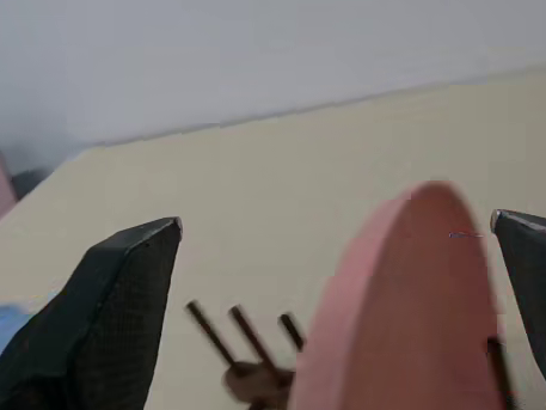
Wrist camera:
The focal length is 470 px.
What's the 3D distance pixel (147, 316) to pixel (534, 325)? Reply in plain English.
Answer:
Around 7.1cm.
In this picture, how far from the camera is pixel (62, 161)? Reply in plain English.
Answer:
It's 96.8cm away.
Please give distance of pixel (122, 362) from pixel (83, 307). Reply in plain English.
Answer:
That's roughly 1.2cm.
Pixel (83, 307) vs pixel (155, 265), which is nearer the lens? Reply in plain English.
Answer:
Pixel (83, 307) is in front.
